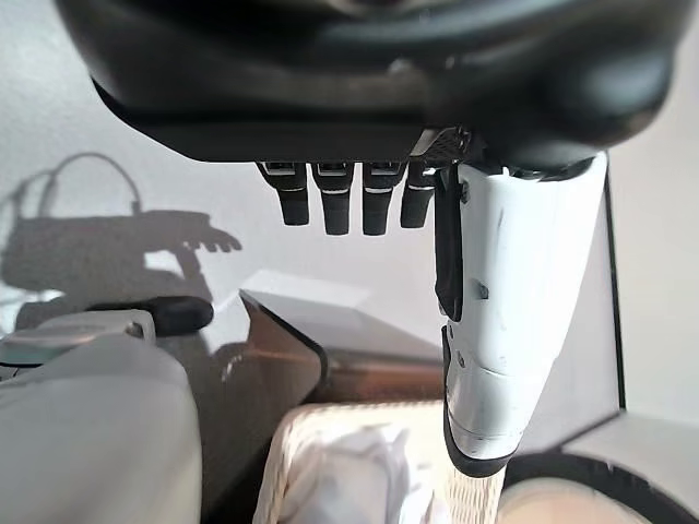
I want to know how far the spot at pixel [168, 214] is from the camera.
A) 0.627 metres
B) 0.893 metres
Answer: A
Let me know how far beyond the spot at pixel [357, 386] the spot at pixel [672, 269] sits along the viewing direction.
A) 0.870 metres
B) 1.625 metres
C) 0.466 metres
Answer: A
If you stretched a string from the spot at pixel [613, 399] straight to the spot at pixel [190, 320], how long would it be?
A) 1.146 metres
B) 0.759 metres
C) 1.730 metres
D) 0.503 metres
Answer: C
Give me the range from the camera to the spot at pixel [613, 399].
A) 2.963 metres
B) 1.521 metres
C) 5.770 metres
D) 0.781 metres
Answer: B
Figure out whether the spot at pixel [649, 357] or the spot at pixel [190, 320] is nearer the camera.
A) the spot at pixel [649, 357]
B) the spot at pixel [190, 320]
Answer: B
